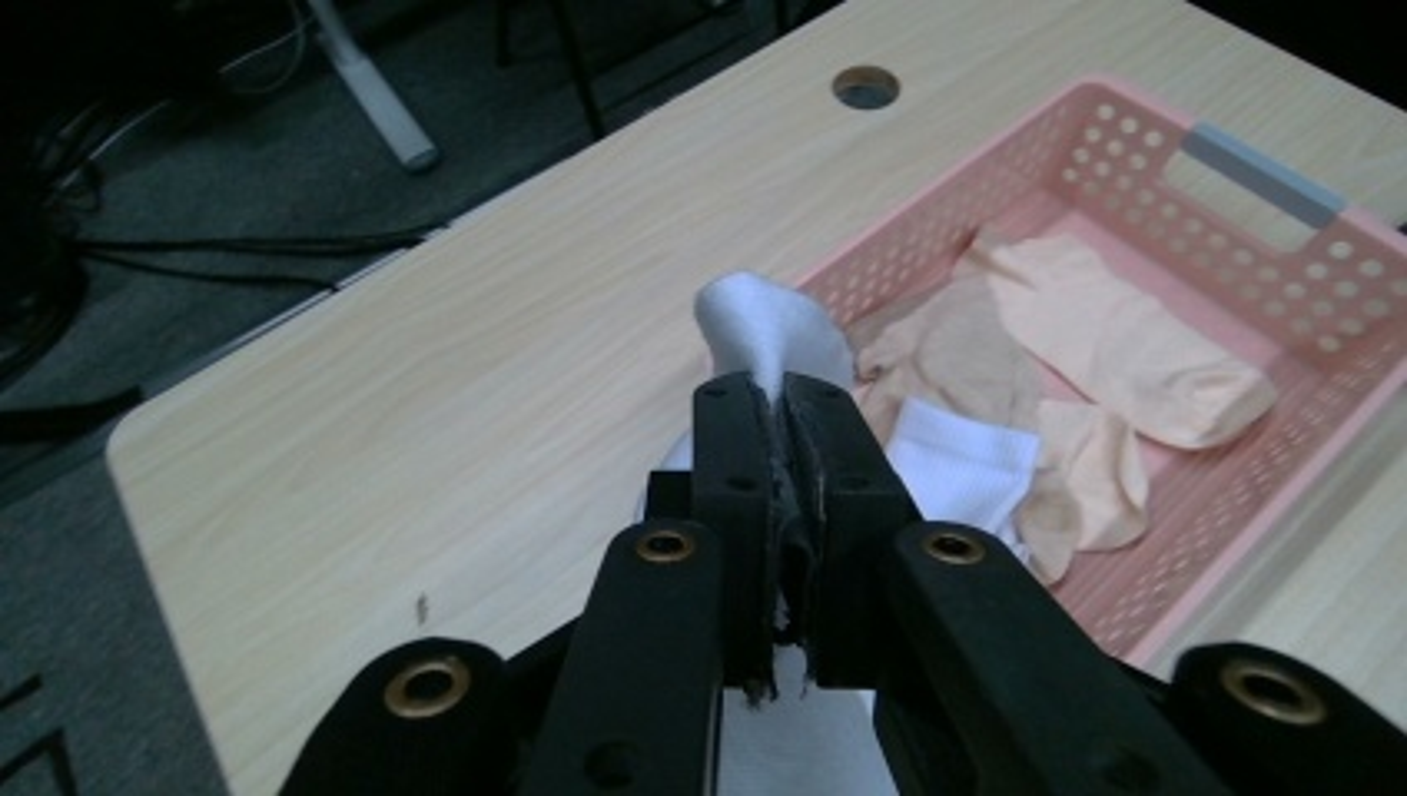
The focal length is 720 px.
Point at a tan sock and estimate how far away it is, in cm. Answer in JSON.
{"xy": [1086, 323], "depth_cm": 41.6}
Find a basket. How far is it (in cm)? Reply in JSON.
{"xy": [1302, 306], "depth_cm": 38.2}
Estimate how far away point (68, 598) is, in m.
1.040
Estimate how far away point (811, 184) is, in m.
0.489
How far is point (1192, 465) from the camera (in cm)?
37.5
